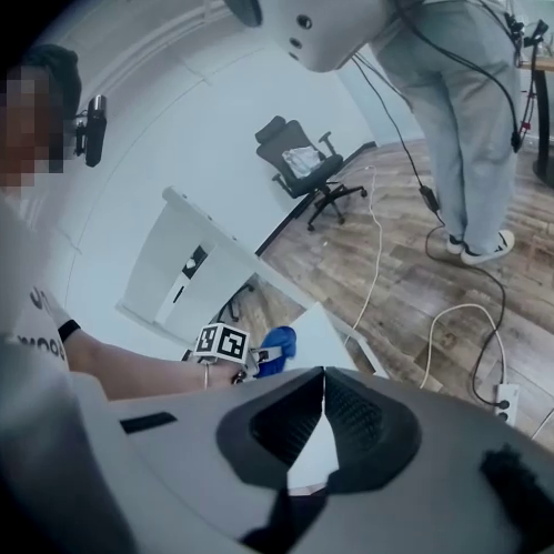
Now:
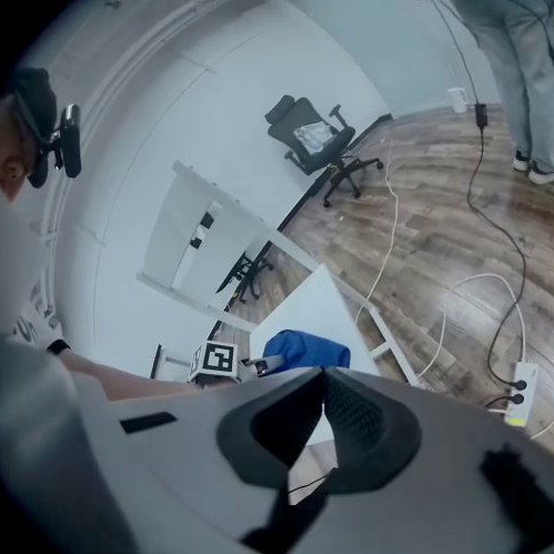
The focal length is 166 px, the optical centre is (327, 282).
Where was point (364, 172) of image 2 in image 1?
[348, 199]
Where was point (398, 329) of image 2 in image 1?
[385, 358]
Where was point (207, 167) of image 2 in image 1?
[191, 180]
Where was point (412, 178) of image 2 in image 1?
[395, 208]
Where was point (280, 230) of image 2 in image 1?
[261, 250]
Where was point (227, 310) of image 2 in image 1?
hidden
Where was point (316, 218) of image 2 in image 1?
[300, 241]
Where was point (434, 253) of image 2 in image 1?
[418, 284]
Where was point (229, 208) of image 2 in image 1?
[225, 245]
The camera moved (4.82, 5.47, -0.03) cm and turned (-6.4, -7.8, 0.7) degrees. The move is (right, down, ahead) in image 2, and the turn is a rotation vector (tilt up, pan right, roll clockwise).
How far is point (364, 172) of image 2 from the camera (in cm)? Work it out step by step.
Match in image 1: (348, 199)
Lens distortion: too large to triangulate
Estimated depth ≈ 147.1 cm
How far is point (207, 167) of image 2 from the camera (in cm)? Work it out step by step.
Match in image 1: (191, 180)
Lens distortion: too large to triangulate
Estimated depth ≈ 144.2 cm
